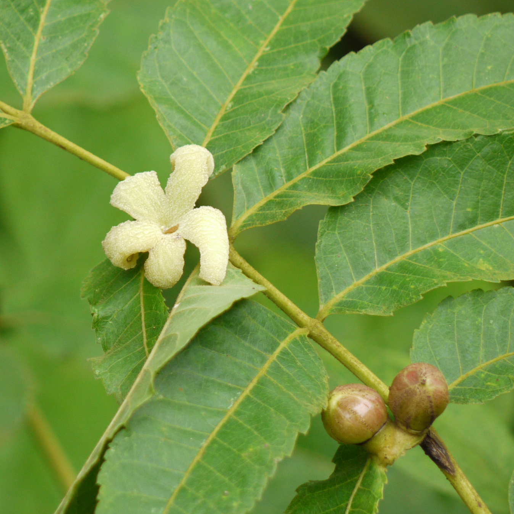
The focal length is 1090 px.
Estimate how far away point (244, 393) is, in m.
0.216
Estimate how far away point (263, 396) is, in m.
0.217
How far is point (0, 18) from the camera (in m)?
0.259
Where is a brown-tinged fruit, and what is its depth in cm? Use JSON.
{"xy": [418, 396], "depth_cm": 21.9}
